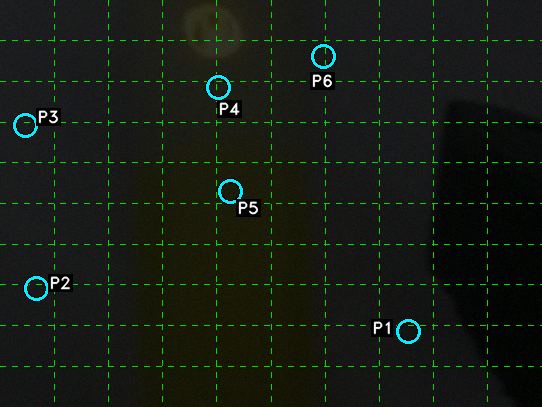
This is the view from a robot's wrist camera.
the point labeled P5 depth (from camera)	12 cm.
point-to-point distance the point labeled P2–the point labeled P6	6 cm.
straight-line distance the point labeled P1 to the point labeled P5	3 cm.
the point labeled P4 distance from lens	12 cm.
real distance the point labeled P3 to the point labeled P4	3 cm.
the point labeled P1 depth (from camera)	13 cm.
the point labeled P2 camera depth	13 cm.
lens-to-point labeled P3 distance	13 cm.
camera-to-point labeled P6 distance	13 cm.
